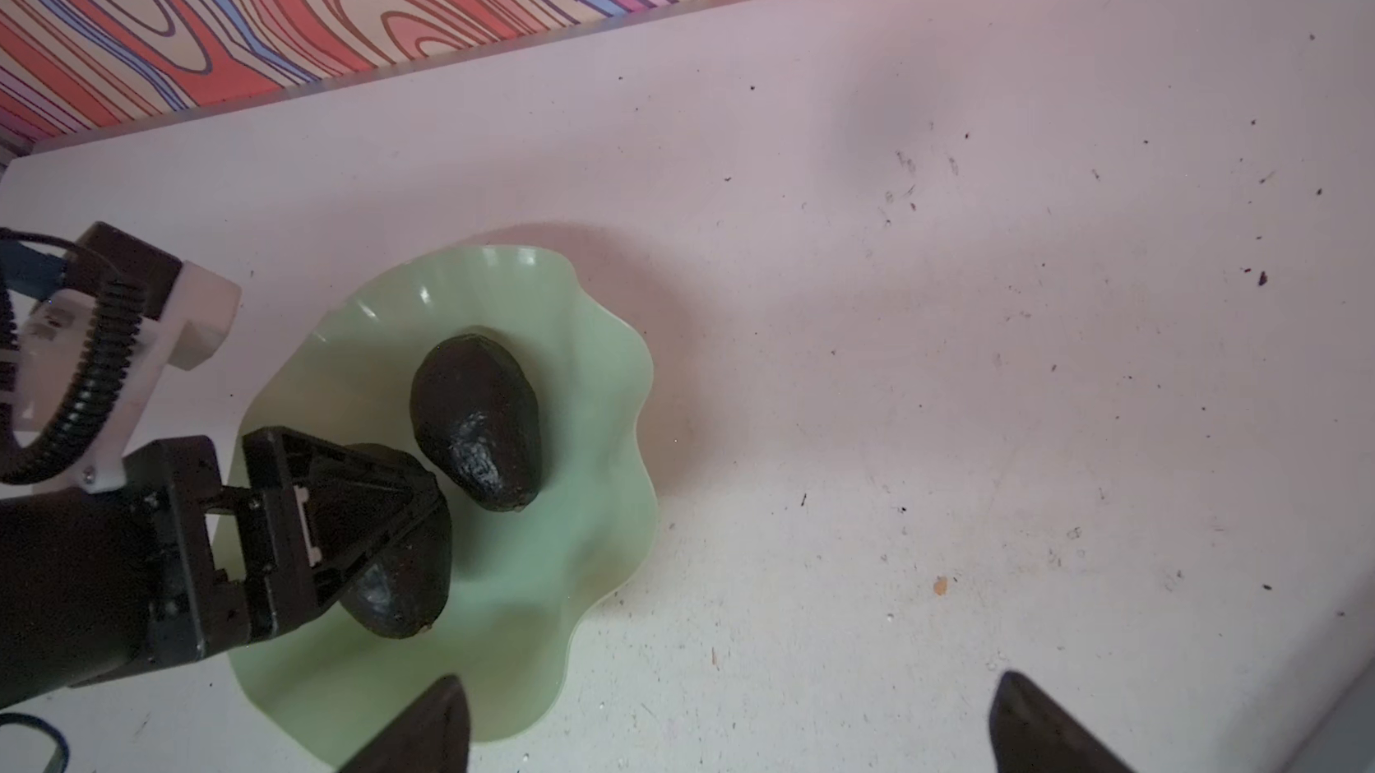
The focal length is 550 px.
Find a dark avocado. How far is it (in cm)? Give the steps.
Position in the image: (393, 599)
Opposite edges: (386, 549), (444, 607)
Apparent span = √((444 − 386)² + (607 − 549)²) = 82 px
Actual span ≈ 3.6 cm
Depth = focal length × actual span ÷ apparent span = 550 × 3.6 ÷ 82 = 24.1 cm
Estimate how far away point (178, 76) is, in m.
0.496
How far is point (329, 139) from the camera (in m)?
0.444
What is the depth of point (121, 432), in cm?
18.4
